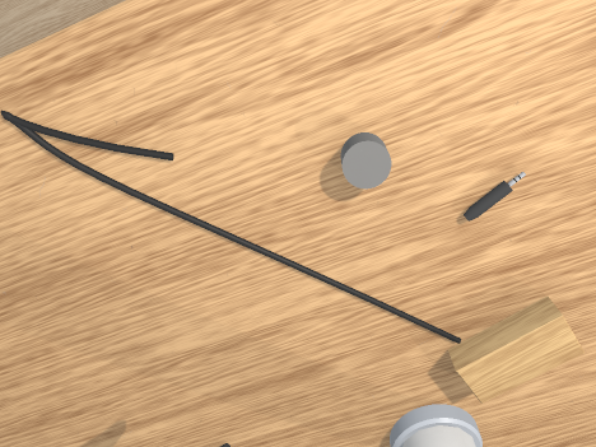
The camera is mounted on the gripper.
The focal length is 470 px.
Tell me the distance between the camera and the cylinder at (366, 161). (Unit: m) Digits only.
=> 0.315
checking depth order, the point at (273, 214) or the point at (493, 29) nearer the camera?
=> point at (493, 29)
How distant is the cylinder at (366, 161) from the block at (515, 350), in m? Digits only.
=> 0.206
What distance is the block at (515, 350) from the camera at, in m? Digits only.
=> 0.368
